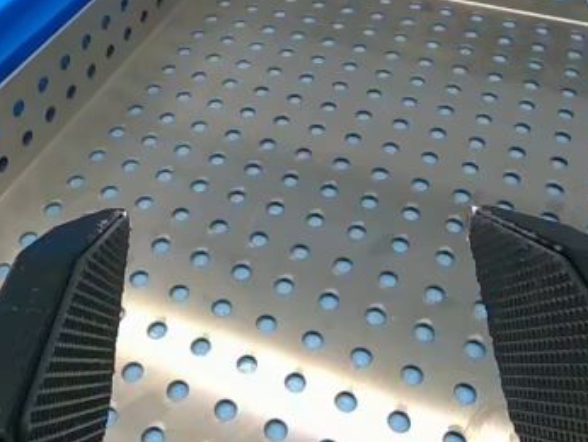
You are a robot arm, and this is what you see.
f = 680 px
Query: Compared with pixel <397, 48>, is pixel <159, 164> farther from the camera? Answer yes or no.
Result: No.
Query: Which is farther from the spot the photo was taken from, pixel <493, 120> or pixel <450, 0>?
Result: Pixel <450, 0>.
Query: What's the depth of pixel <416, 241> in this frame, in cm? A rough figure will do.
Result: 28 cm.
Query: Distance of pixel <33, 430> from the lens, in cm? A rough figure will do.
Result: 6 cm.
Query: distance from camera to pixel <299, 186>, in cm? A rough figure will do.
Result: 30 cm.
